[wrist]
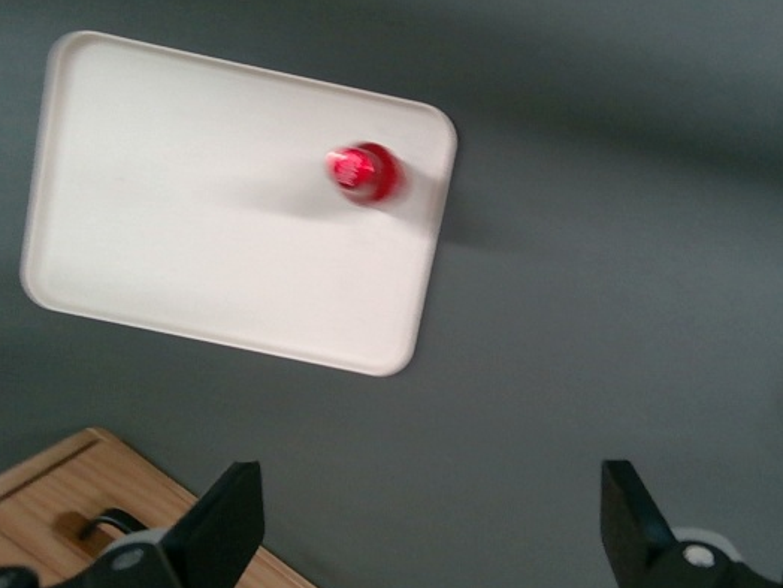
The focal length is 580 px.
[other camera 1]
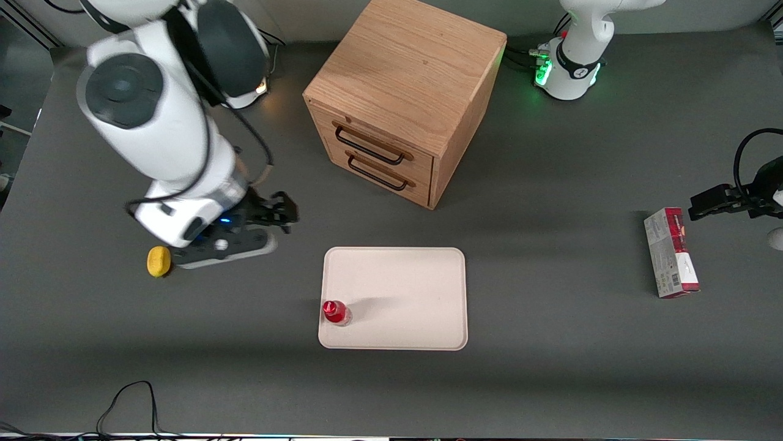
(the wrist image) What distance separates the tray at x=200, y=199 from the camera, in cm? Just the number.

55.8

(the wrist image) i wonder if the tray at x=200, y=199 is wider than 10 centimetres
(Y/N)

Y

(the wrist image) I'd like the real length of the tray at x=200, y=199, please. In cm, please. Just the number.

39.4

